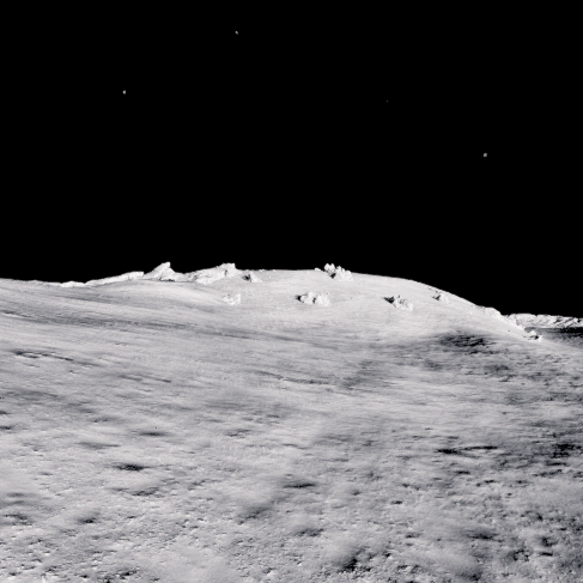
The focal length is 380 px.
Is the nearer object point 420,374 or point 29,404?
point 29,404

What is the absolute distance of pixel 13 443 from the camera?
8410mm

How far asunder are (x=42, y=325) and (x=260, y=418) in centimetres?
1572

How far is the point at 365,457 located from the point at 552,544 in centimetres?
491

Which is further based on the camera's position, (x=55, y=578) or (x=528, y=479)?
(x=528, y=479)

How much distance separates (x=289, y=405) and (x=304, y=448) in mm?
4323

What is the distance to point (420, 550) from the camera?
725 centimetres

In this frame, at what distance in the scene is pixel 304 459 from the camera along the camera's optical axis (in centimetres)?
1095

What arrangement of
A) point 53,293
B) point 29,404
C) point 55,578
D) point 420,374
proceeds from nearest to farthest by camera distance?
1. point 55,578
2. point 29,404
3. point 420,374
4. point 53,293

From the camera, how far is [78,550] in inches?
227

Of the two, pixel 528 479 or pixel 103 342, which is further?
pixel 103 342

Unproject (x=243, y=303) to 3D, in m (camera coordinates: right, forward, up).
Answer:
(-9.97, 79.72, -2.85)

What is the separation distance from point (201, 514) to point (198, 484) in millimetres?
1111

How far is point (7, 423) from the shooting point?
9.25 m

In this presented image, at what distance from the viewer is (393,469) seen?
11.1m

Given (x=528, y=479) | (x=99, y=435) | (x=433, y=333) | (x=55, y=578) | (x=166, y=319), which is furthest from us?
(x=433, y=333)

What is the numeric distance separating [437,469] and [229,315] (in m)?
53.4

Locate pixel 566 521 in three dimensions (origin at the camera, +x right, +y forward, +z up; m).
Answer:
(6.73, 9.20, -5.66)

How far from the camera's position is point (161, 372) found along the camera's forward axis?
16.7 meters

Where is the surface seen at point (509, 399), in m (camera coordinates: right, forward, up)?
(14.18, 24.73, -7.12)

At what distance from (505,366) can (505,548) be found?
1498 inches

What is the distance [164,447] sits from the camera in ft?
32.2

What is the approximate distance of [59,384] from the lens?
41.2 ft
